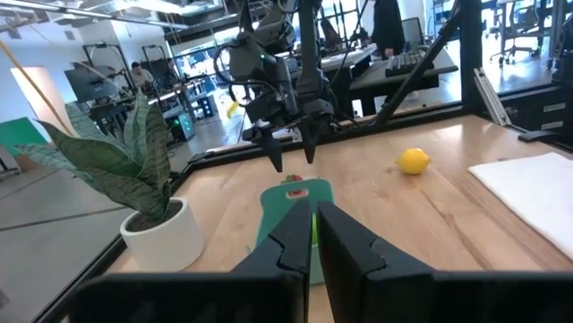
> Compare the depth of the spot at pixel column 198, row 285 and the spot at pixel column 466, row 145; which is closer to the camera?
spot at pixel column 198, row 285
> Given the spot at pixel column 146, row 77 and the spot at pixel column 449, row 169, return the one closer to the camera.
spot at pixel column 449, row 169
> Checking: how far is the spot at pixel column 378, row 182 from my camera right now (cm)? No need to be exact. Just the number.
50
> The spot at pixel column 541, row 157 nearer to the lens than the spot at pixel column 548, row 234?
Nope.
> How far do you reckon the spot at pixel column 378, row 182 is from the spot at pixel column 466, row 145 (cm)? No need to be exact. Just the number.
20
